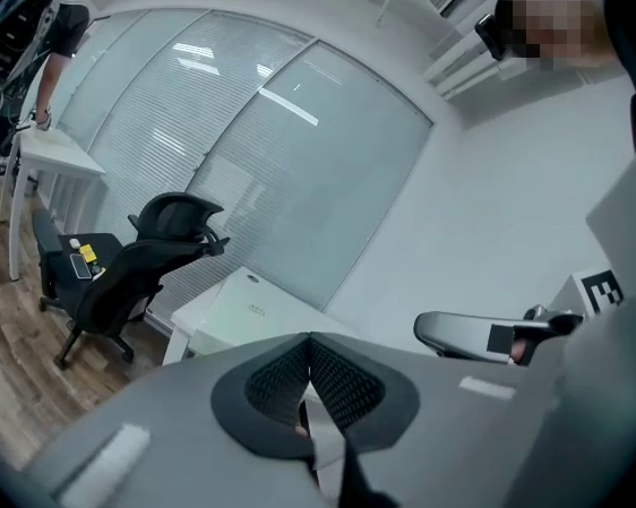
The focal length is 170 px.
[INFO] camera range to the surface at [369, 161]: 93.8 cm
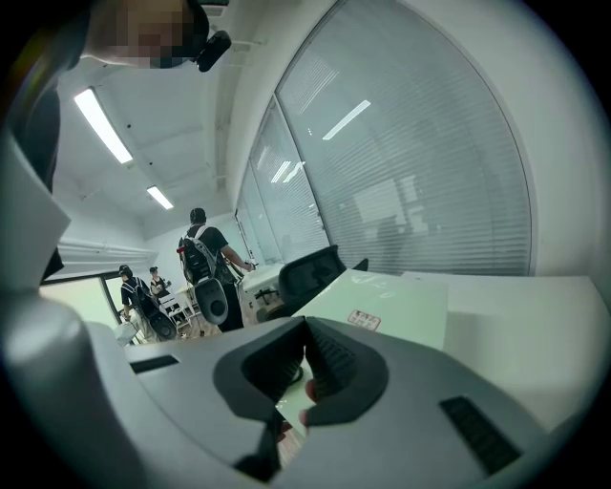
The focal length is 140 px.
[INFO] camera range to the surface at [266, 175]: 153.9 cm
